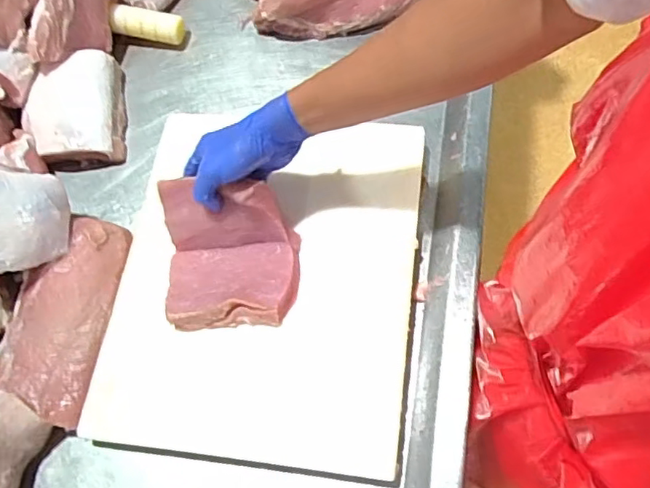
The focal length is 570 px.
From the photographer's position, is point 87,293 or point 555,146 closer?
point 87,293

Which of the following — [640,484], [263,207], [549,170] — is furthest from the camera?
[549,170]

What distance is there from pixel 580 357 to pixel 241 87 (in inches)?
21.50

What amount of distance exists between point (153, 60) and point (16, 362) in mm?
417

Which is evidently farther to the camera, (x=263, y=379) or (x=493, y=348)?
(x=263, y=379)

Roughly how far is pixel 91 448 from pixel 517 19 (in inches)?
21.02

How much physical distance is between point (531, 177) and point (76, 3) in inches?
46.01

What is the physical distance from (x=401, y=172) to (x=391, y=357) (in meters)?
0.197

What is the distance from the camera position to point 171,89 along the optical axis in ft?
2.424

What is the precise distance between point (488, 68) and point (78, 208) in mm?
488

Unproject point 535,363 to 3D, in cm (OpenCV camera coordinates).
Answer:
(15.6, 8.8, 42.4)

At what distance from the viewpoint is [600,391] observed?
0.306m

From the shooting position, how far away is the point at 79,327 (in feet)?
1.897

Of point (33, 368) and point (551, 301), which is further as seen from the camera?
point (33, 368)

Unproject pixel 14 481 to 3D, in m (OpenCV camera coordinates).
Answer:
(-0.286, 0.219, 0.528)

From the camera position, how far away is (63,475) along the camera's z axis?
0.556 metres

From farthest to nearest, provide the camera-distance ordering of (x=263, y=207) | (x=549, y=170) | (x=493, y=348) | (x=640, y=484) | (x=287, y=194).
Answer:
1. (x=549, y=170)
2. (x=287, y=194)
3. (x=263, y=207)
4. (x=493, y=348)
5. (x=640, y=484)

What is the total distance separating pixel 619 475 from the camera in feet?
1.036

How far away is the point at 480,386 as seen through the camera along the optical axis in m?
0.523

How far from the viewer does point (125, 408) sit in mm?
553

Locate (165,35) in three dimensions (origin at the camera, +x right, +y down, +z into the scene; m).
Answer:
(-0.207, -0.271, 0.744)

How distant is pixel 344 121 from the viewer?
50.7 cm

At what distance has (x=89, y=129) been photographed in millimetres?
670
